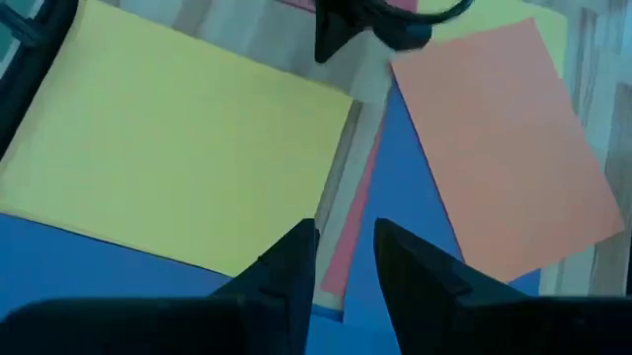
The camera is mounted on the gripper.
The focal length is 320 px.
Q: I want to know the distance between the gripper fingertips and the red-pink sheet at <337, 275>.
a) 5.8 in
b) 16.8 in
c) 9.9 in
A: c
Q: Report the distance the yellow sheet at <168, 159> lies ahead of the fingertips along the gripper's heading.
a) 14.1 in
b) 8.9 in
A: b
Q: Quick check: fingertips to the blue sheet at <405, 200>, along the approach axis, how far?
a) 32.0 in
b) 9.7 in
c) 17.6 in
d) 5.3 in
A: b
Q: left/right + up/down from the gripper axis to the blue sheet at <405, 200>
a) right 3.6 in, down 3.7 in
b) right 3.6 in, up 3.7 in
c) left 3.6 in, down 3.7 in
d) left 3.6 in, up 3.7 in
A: a
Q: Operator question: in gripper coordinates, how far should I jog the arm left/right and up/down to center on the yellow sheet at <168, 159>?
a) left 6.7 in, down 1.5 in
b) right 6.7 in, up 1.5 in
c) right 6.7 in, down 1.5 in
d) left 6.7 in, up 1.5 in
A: a
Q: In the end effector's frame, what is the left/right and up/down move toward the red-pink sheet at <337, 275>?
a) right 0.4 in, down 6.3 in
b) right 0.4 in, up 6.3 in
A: a
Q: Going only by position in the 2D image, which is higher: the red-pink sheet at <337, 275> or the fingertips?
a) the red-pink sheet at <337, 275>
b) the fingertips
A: b
